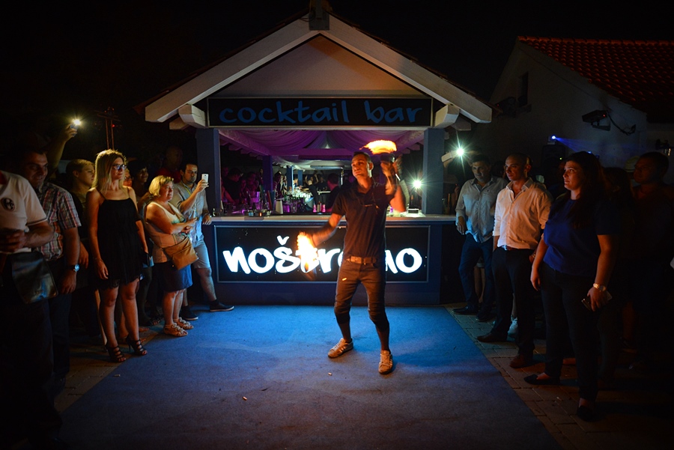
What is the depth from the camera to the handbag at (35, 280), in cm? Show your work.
Edge pixels: (25, 251), (38, 301)
True span across the view ≈ 29.0 cm
Span in the image = sqrt((38 - 25)^2 + (301 - 251)^2) = 52 px
Focal length ≈ 320 px
Depth = focal length * true span / span in the image = 320 * 29.0 / 52 = 178.5 cm
